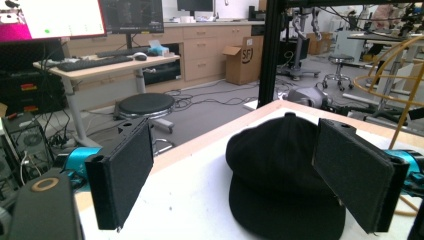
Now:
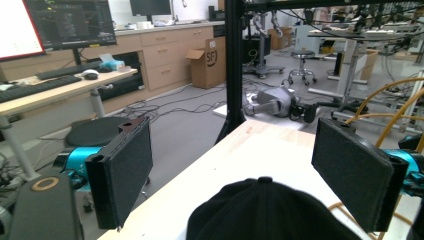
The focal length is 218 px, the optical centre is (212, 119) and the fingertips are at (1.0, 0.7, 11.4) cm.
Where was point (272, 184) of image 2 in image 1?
[294, 116]
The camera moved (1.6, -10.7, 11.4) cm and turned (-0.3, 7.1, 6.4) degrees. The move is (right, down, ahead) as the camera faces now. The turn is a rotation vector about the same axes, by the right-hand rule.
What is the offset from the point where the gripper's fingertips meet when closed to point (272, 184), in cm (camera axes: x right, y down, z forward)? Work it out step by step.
In image 1: (294, 116)
Lens distortion: small
Corrected for the turn = (294, 116) rotated by (0.3, -7.1, -6.4) degrees = (264, 108)
Shift in y = 108 - 184 = -76 px
Pixels from centre = 108 - 119 = -11 px
Depth = (focal length * move down - pixels from centre * move ahead) / shift = (218 * (-10.7) - (-11) * 11.4) / (-76) = (-2332.6 - (-125.4)) / (-76) = -2207.2 / (-76) = 29.0 cm
Right of the camera = (x - centre x) * depth / focal length = (272 - 212) * 29.0 / 218 = 8.0 cm
Down from the camera = (y - centre y) * depth / focal length = (184 - 119) * 29.0 / 218 = 8.6 cm
Offset = (right, down, depth) - fingertips = (8.0, 8.6, 29.0) - (1.0, 0.7, 11.4) = (7.0, 7.9, 17.6) cm
Would closing now pinch that exact spot? no
